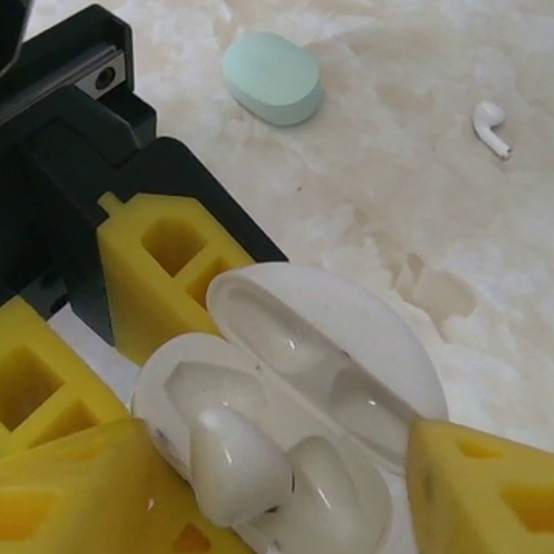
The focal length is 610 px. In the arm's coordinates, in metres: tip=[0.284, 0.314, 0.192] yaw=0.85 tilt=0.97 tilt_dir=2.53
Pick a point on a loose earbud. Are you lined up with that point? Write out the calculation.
Loose earbud: pixel (486, 116)
Spot straight below the gripper: (283, 453)
Gap right in the picture ≈ 0.085 m
Gap up in the picture ≈ 0.188 m
Picture right, in the arm's axes = (cos(yaw), sin(yaw)) = (cos(0.85), sin(0.85)) = (0.660, 0.751)
Picture up, in the arm's axes = (-sin(yaw), cos(yaw)) = (-0.751, 0.660)
Move = gap right × picture right + gap up × picture up = 0.085 × (0.660, 0.751) + 0.188 × (-0.751, 0.660) = (-0.085, 0.188) m
Goal = tip + move = (0.284, 0.314) + (-0.085, 0.188) = (0.199, 0.502) m
Distance to move = √((-0.085)² + 0.188²) = 0.206 m
Lined up (within 0.02 m)? 0.206 ≥ 0.02, so no
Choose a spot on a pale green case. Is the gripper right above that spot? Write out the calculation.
Pale green case: pixel (272, 79)
Spot straight below the gripper: (283, 453)
Gap right in the picture ≈ -0.026 m
Gap up in the picture ≈ 0.210 m
Picture right, in the arm's axes = (cos(yaw), sin(yaw)) = (cos(0.85), sin(0.85)) = (0.660, 0.751)
Picture up, in the arm's axes = (-sin(yaw), cos(yaw)) = (-0.751, 0.660)
Move = gap right × picture right + gap up × picture up = -0.026 × (0.660, 0.751) + 0.210 × (-0.751, 0.660) = (-0.175, 0.119) m
Goal = tip + move = (0.284, 0.314) + (-0.175, 0.119) = (0.109, 0.433) m
Distance to move = √((-0.175)² + 0.119²) = 0.212 m
Lined up (within 0.02 m)? 0.212 ≥ 0.02, so no
